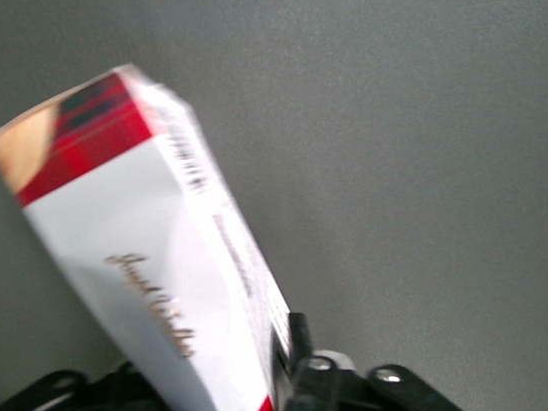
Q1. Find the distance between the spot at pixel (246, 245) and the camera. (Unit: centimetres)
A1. 14.1 cm

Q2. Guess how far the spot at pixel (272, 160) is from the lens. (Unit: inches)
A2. 6.2 in

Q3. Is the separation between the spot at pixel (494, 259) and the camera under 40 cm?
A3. yes

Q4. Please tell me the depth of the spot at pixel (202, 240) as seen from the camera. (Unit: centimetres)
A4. 9.1 cm

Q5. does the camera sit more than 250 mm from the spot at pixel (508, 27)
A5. no

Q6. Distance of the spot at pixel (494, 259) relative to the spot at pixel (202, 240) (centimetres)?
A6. 13.3 cm

